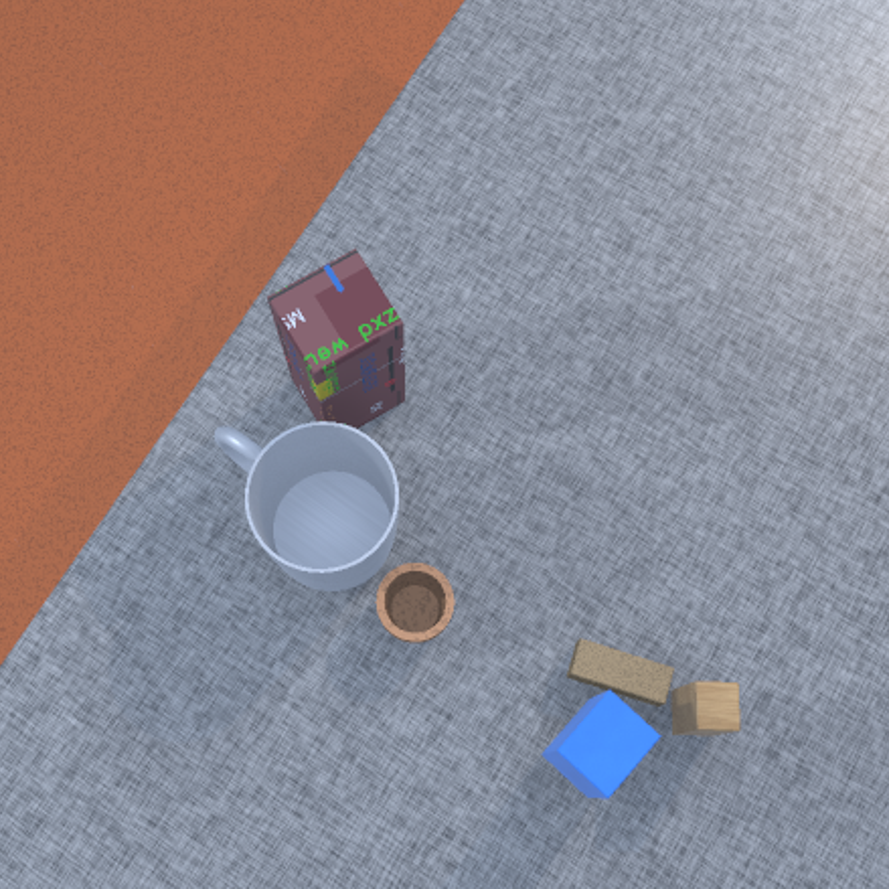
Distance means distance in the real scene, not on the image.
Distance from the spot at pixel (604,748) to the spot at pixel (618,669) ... 8 cm
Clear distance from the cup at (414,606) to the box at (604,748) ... 9 cm
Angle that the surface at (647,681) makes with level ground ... 0 deg
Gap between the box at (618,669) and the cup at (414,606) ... 8 cm
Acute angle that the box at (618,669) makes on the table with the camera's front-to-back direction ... 78 deg
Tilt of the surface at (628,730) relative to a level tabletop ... 0 deg
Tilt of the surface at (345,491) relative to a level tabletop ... 0 deg
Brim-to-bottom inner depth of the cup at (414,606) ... 3 cm
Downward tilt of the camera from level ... 75 deg
